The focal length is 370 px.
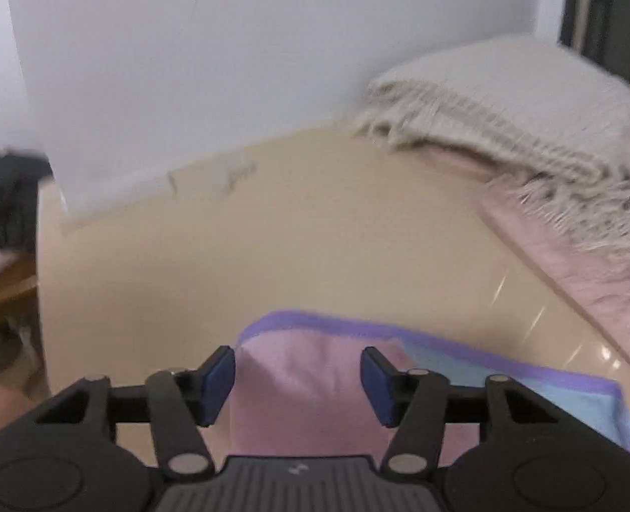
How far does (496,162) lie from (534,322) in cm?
15.5

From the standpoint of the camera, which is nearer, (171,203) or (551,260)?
(551,260)

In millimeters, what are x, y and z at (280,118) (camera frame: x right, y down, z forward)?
(-41, -168, 435)

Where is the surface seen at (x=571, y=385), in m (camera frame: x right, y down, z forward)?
(0.162, 0.080, 0.185)

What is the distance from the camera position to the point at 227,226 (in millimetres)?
294

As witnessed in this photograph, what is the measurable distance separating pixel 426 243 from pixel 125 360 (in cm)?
23.1

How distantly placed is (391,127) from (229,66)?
18.4 cm

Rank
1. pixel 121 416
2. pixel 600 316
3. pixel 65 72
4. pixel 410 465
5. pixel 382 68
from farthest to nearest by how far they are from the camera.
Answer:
pixel 382 68 > pixel 65 72 > pixel 600 316 > pixel 121 416 > pixel 410 465

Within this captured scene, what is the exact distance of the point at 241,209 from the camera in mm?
313

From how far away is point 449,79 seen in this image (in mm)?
349

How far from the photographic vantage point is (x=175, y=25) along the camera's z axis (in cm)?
29.4

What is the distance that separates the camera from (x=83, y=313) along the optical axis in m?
0.218

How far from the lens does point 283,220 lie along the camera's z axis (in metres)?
0.304

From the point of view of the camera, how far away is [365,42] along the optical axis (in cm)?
43.7

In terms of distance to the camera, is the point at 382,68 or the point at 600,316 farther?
the point at 382,68

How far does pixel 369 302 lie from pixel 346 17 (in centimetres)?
36.4

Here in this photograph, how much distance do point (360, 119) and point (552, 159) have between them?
0.669ft

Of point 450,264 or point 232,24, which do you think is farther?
point 232,24

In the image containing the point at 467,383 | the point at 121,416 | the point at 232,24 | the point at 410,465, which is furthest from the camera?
the point at 232,24

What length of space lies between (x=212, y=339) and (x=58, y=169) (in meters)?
0.252

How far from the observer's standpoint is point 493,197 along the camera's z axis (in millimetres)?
307

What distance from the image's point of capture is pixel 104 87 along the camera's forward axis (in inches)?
11.34

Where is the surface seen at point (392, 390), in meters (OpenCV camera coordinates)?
(0.022, 0.037, 0.097)
